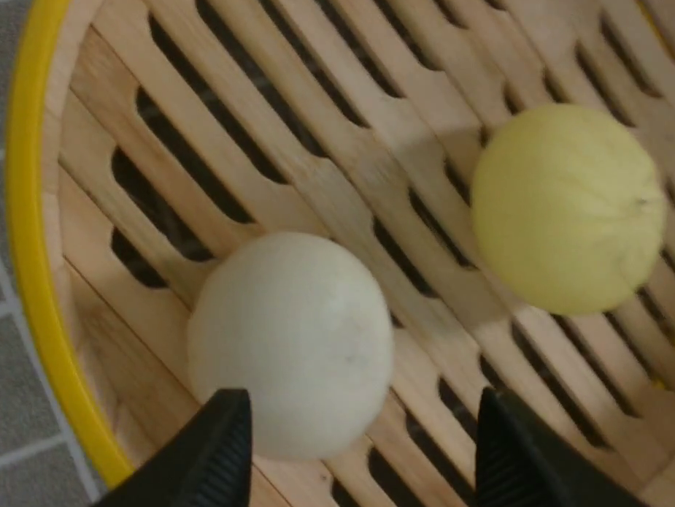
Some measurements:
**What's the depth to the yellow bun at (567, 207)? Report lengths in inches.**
6.2 inches

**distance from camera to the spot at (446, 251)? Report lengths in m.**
0.188 meters

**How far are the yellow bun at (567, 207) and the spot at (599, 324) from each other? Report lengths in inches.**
2.3 inches

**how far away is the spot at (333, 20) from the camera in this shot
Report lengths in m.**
0.183 meters

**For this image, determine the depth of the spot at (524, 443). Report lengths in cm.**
9.3 centimeters

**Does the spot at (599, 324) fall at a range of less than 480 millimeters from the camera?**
yes

